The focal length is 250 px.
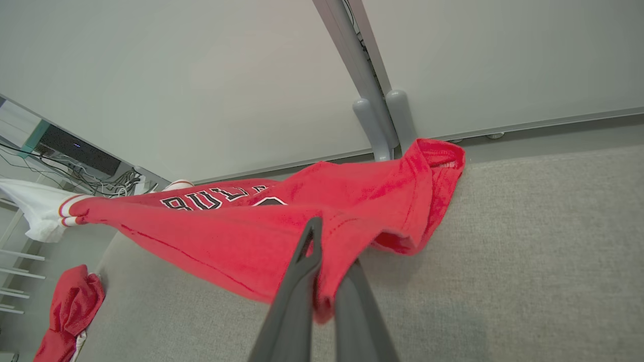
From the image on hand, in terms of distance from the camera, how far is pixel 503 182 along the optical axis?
0.673 ft

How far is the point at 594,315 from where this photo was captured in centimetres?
13.1

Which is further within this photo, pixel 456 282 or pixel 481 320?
pixel 456 282

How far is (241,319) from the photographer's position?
241 mm

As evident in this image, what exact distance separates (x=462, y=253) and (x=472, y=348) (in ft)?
0.212

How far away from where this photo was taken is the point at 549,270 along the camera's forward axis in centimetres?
15.5

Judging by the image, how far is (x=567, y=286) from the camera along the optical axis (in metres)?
0.145

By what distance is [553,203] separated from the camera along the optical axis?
0.181m

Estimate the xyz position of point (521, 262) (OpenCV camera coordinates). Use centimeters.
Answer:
(13.7, 5.6, 16.5)

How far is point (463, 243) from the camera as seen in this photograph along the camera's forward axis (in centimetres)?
19.1

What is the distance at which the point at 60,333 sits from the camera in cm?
36.4

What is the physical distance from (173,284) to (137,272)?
4.85 inches

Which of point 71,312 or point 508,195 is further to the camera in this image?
point 71,312

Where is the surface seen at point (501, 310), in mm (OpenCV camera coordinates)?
(117, 84, 153)

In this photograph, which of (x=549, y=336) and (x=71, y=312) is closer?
(x=549, y=336)

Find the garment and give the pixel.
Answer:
(250, 236)

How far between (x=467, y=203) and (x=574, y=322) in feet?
0.336

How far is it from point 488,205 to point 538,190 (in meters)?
0.036
